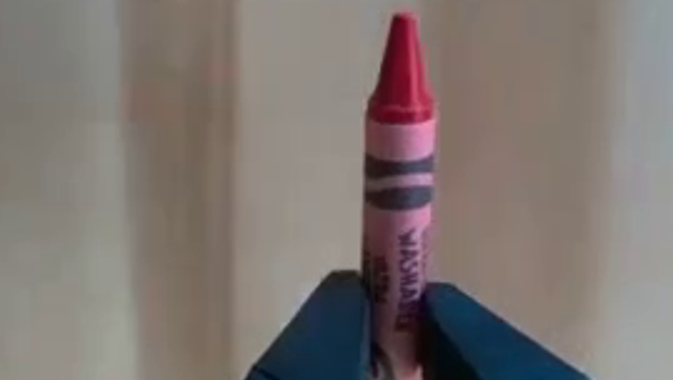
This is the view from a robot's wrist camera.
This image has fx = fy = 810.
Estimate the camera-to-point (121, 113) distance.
12.5 centimetres.
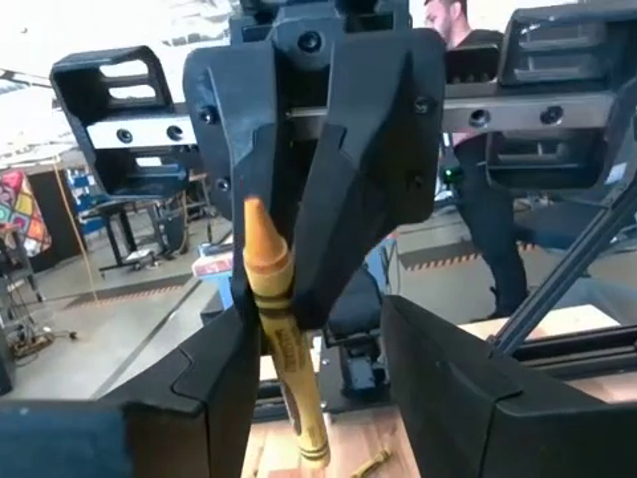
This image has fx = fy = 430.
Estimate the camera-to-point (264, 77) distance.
11.8 centimetres.
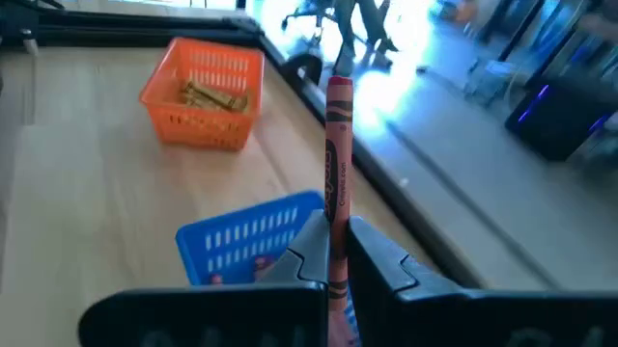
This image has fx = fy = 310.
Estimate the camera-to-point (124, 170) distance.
29.8 centimetres.
